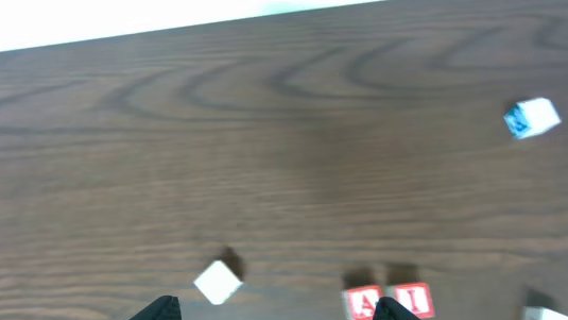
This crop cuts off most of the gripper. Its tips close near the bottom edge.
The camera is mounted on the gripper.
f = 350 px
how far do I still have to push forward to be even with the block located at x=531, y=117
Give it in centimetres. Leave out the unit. 29.1
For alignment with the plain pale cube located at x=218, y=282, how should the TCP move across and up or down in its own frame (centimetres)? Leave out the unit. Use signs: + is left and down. [+5.2, +14.9]
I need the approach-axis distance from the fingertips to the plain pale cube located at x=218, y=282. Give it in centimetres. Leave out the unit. 18.5
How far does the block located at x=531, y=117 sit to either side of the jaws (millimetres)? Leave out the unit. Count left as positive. -274
